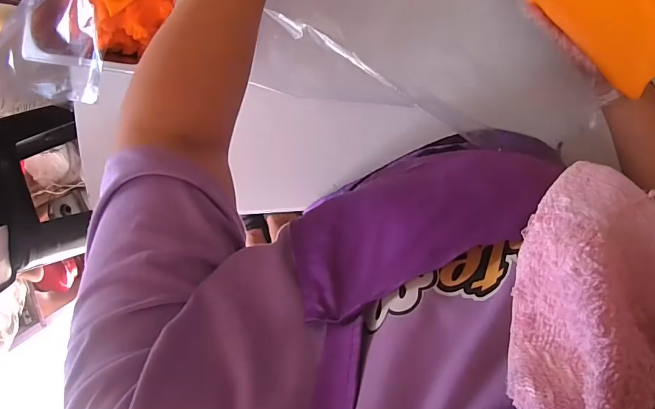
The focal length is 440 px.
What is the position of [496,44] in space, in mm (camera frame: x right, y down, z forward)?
(202, -192, 476)

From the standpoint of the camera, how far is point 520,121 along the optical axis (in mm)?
465

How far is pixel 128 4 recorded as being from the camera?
0.421 m

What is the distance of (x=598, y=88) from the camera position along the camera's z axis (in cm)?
37.0

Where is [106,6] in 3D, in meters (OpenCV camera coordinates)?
(-0.260, -0.210, 0.417)

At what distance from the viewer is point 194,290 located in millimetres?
227

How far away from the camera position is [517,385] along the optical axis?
119 mm

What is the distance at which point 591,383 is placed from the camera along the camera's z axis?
9.3 cm

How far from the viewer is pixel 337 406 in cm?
16.9

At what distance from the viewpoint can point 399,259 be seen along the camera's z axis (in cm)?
20.5

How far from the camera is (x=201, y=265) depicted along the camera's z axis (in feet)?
0.795
